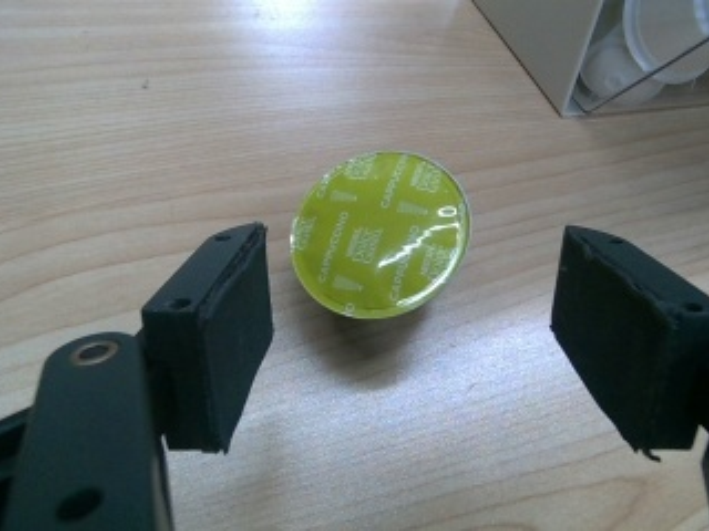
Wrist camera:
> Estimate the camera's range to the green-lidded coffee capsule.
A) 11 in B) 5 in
B
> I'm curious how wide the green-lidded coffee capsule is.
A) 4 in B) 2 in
B
